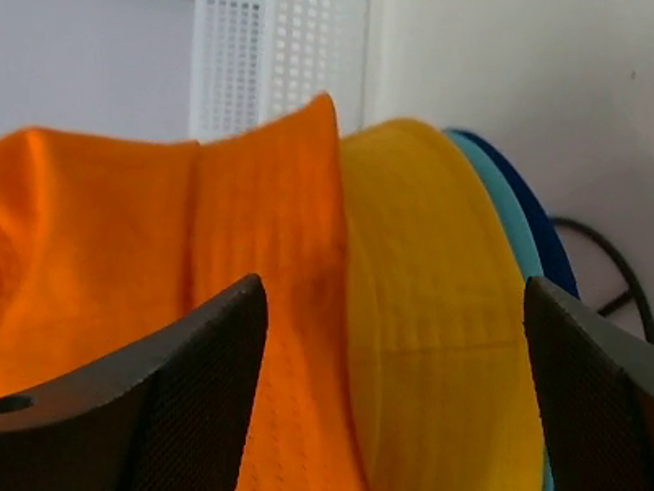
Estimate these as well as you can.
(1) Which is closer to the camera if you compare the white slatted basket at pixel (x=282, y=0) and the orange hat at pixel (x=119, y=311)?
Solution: The orange hat
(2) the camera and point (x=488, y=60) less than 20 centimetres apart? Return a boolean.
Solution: False
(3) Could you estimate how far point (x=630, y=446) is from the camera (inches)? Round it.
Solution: 3 inches
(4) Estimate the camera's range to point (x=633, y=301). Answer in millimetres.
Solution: 290 millimetres
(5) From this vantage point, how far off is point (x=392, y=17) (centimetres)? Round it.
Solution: 52 centimetres
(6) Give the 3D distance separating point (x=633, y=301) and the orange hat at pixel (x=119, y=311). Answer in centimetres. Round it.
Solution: 23 centimetres
